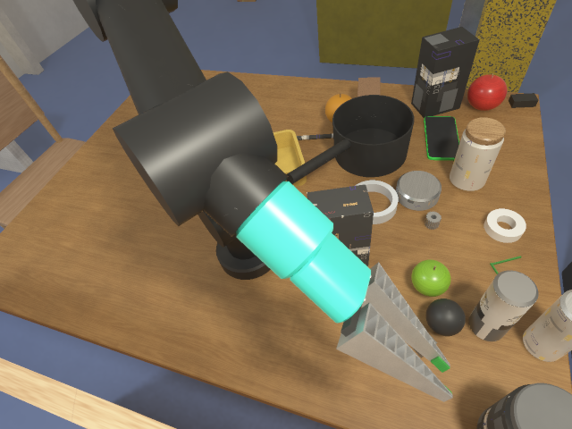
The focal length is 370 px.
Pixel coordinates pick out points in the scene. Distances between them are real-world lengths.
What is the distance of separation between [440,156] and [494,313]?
0.41 meters

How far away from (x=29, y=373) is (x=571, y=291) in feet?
1.95

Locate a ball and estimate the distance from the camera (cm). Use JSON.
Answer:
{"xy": [445, 317], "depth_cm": 54.8}

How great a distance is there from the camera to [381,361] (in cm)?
27.8

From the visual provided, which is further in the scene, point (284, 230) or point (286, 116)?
point (286, 116)

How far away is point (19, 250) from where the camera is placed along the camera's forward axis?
80.5cm

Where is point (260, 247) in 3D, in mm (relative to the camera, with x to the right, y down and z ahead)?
(-20, 25, 287)

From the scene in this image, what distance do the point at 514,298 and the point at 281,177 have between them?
0.37 metres

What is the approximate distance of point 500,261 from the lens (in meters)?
0.65

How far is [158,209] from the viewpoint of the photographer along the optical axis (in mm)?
830

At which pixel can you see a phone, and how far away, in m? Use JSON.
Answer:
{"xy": [441, 138], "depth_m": 0.848}

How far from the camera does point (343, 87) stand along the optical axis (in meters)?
1.03

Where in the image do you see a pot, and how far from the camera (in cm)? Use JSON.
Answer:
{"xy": [365, 128], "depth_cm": 90.6}

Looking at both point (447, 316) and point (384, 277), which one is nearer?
point (384, 277)

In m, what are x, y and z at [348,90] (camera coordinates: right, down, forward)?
(0.171, -0.341, 1.019)

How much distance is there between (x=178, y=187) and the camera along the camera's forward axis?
0.26 meters

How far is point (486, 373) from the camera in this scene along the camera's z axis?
21.42 inches

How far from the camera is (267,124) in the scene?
28.5 centimetres

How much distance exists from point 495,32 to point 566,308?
1649mm

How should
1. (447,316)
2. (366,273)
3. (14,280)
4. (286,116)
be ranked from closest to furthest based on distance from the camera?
(366,273) → (447,316) → (14,280) → (286,116)

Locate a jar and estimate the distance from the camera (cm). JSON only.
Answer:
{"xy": [476, 153], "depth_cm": 67.3}
